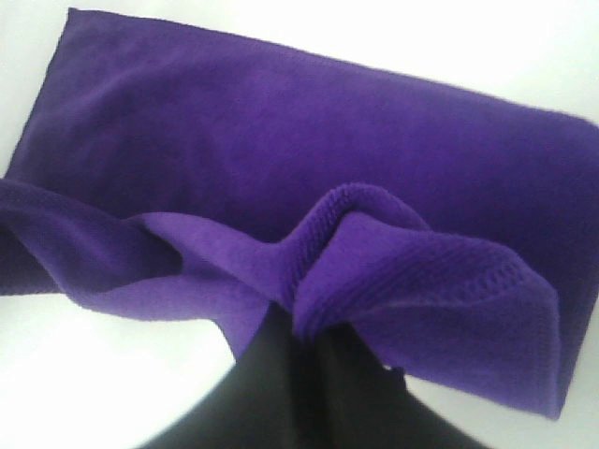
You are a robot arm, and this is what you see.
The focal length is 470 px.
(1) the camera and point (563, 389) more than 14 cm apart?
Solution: yes
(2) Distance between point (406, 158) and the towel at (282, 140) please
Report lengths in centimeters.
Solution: 6.1
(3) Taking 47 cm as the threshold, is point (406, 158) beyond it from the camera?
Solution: no
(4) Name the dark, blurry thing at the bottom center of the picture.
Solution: the gripper
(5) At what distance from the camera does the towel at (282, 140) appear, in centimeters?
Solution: 23.1
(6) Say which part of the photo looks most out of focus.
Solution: the bottom center
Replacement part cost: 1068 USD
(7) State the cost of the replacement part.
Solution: 1068 USD
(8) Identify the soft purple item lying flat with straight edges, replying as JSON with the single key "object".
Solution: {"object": "cloth"}
